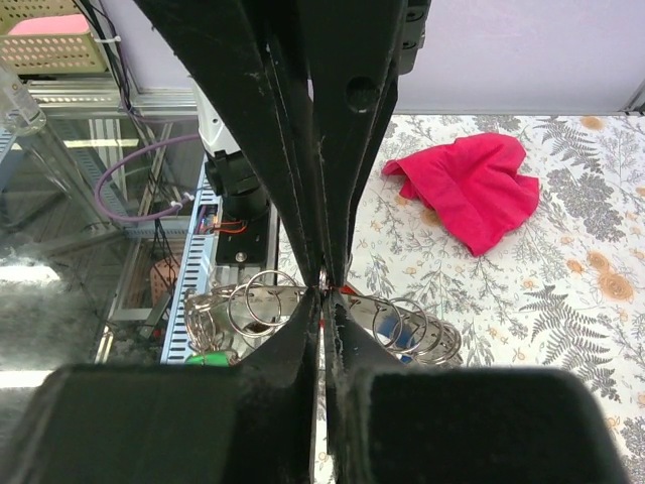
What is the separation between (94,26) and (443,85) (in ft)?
2.061

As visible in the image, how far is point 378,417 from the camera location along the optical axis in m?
0.032

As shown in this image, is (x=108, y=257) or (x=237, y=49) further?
(x=108, y=257)

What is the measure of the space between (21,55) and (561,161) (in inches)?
40.62

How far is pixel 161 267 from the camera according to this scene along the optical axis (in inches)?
21.37

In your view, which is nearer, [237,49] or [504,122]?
[237,49]

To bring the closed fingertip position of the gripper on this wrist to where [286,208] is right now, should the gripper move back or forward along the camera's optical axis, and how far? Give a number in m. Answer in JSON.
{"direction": "back", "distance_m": 0.028}

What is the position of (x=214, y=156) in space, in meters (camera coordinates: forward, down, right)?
(0.453, -0.103, -0.129)

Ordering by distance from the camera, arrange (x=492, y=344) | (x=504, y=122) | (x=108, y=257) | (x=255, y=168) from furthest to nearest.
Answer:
(x=504, y=122) → (x=108, y=257) → (x=492, y=344) → (x=255, y=168)

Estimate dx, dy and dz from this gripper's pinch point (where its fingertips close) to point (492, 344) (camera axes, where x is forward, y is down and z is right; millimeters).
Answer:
(340, 103, 208)

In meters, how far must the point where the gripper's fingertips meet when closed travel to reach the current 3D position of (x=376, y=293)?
0.385

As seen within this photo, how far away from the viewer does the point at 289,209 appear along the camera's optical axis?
121 millimetres

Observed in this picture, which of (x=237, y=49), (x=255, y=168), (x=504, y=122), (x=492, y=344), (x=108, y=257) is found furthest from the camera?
(x=504, y=122)

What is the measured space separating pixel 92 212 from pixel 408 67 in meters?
0.597

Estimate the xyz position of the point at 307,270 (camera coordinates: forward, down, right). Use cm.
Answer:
(14.1, 0.9, -0.6)

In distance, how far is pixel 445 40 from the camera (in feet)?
2.281

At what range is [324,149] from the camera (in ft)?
0.343

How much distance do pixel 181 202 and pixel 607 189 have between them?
686 mm

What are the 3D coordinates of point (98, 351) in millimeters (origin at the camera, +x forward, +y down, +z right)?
(473, 127, -276)

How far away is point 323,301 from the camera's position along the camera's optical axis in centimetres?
12.9

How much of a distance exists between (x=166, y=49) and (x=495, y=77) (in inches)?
24.21

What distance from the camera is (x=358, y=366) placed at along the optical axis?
7.7 centimetres

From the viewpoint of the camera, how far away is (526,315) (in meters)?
0.512

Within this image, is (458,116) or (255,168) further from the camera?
(458,116)

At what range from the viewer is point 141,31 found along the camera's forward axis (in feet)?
2.201

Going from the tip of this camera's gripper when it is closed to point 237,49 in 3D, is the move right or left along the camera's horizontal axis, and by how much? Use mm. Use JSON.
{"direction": "left", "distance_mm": 18}

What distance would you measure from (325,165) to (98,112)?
0.797m
